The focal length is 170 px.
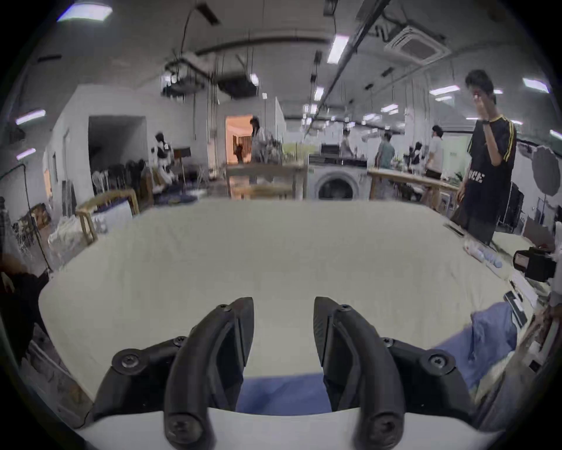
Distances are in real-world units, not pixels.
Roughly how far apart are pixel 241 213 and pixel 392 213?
2.743 feet

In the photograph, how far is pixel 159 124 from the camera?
3.506 metres

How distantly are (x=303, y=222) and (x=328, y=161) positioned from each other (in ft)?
3.094

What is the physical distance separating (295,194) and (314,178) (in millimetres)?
368

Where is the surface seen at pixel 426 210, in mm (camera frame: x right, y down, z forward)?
(1044, -108, 904)

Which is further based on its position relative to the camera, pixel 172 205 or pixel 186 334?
pixel 172 205

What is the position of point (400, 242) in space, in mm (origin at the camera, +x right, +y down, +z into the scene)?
(459, 67, 535)

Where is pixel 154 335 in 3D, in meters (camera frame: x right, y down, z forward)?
(-0.241, 0.209, 0.211)

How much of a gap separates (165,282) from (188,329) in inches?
6.35

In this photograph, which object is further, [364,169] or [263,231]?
[364,169]

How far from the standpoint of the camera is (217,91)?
15.475 ft

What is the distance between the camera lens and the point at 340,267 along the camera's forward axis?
17.09 inches

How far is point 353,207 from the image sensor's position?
36.39 inches

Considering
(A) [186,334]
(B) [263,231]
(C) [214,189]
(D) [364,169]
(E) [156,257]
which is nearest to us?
(A) [186,334]

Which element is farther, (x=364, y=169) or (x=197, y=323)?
(x=364, y=169)

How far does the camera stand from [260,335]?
0.256 m

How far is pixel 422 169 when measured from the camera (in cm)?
305.6

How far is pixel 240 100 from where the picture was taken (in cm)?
501.7

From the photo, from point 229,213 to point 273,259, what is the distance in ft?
1.412

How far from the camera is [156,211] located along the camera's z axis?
2.601 feet

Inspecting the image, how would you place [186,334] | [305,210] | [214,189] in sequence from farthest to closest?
[214,189]
[305,210]
[186,334]

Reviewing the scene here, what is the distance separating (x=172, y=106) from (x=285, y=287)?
639.8 centimetres

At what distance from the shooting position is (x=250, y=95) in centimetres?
488.6
